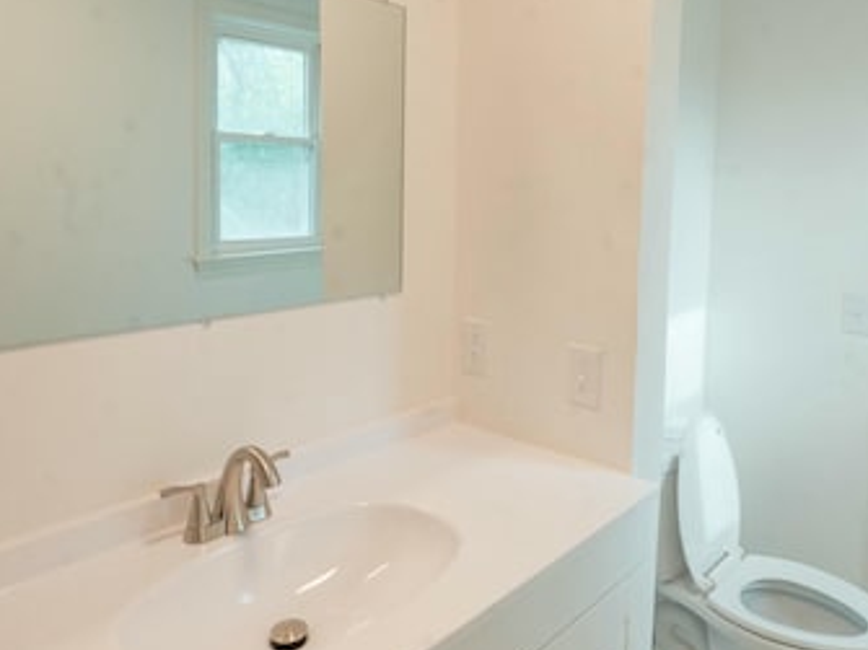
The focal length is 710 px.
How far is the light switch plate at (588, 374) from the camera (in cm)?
143.1
